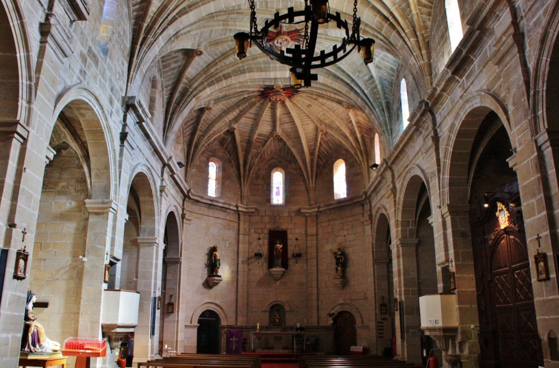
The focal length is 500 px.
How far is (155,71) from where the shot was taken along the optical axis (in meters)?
16.1

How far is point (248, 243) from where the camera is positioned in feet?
76.8

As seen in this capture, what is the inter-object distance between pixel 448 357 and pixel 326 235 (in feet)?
40.1

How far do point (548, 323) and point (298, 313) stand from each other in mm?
15783

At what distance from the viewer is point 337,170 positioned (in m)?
23.8

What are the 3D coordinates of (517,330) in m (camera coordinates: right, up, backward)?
(5.43, -3.33, -11.48)

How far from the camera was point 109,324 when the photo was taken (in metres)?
10.9

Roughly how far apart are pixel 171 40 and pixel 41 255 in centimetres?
682

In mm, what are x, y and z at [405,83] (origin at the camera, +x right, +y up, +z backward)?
(4021, 3210, -16109)

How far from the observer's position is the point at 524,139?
8.22m

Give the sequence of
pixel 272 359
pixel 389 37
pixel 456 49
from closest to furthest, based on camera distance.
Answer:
pixel 456 49 → pixel 389 37 → pixel 272 359

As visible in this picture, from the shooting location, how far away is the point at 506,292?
12.1 m

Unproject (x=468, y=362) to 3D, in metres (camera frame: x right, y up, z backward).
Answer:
(4.09, -3.86, -10.91)

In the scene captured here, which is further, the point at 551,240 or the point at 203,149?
the point at 203,149

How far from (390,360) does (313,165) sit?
12.3 m

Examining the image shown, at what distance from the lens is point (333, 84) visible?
18.5 metres

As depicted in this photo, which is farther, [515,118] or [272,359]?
[272,359]

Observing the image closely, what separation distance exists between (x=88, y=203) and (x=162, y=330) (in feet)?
30.1

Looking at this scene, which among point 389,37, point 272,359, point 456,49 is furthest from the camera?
point 272,359

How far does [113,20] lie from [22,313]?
23.7 ft

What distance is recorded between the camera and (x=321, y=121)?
884 inches

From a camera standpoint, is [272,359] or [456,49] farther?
[272,359]

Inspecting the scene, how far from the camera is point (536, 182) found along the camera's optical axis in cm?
782
